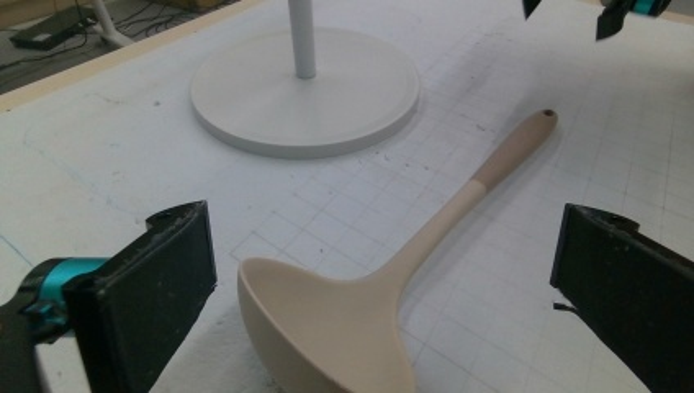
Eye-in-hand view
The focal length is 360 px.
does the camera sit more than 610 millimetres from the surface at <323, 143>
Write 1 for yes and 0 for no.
0
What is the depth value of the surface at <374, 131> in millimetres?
276 millimetres
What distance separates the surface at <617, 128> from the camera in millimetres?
306 millimetres
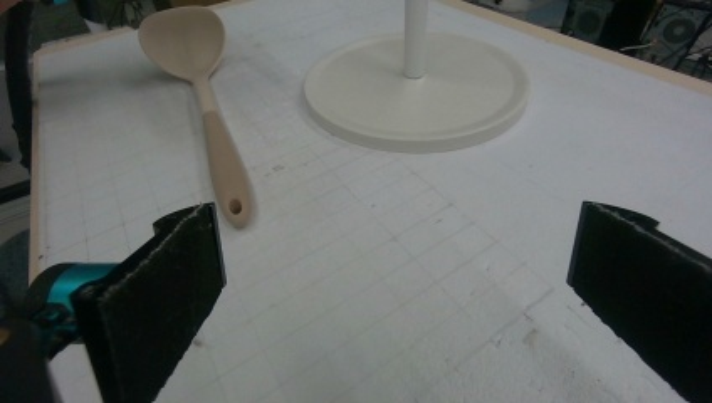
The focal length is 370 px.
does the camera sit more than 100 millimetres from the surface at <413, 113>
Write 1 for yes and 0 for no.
1
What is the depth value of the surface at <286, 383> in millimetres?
168 millimetres
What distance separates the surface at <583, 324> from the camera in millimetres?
178 millimetres
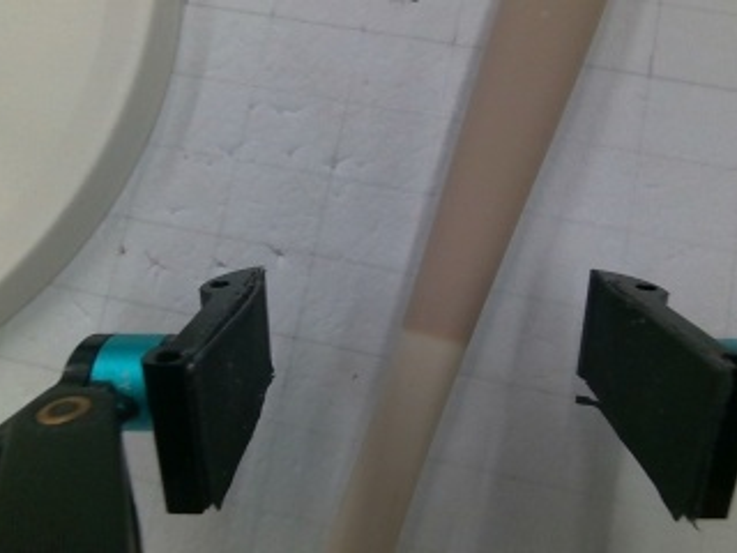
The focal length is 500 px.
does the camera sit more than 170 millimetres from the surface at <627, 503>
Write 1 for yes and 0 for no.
0
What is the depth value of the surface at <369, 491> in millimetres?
104 millimetres
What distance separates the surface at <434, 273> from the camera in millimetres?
104 millimetres
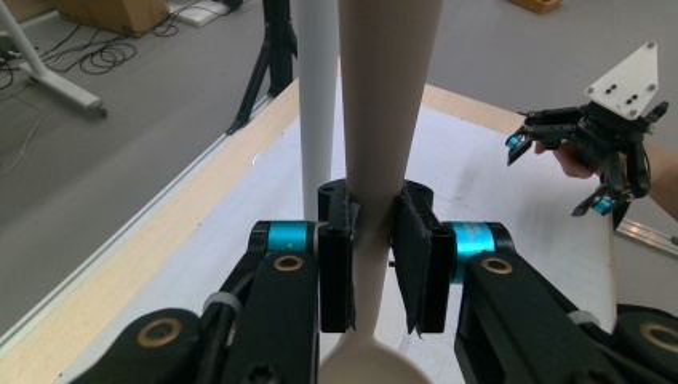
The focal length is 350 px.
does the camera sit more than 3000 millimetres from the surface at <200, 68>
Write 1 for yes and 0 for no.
0
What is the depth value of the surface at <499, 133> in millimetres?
608 millimetres
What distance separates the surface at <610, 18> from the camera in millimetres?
2309 millimetres
